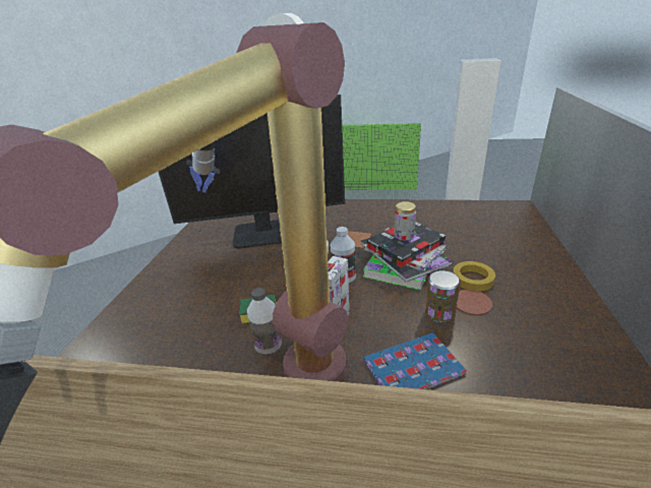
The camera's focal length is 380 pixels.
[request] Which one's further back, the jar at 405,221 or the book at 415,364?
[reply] The jar.
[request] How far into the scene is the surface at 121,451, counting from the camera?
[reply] ~63.3 centimeters.
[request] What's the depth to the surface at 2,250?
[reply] ~33.6 centimeters.
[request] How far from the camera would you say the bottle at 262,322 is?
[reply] ~84.0 centimeters.
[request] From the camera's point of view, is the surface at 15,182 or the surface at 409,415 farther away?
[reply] The surface at 409,415.
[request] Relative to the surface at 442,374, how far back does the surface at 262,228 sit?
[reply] ~58.7 centimeters.
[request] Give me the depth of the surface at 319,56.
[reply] ~50.0 centimeters.
